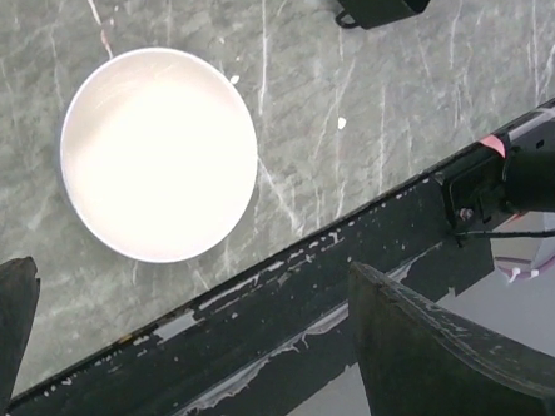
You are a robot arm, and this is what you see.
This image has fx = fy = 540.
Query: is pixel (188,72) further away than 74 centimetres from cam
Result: nope
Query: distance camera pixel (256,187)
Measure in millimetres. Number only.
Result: 407
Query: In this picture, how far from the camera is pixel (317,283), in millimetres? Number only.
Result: 447
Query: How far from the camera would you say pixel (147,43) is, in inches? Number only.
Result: 13.8
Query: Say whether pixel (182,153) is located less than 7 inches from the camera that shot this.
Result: nope
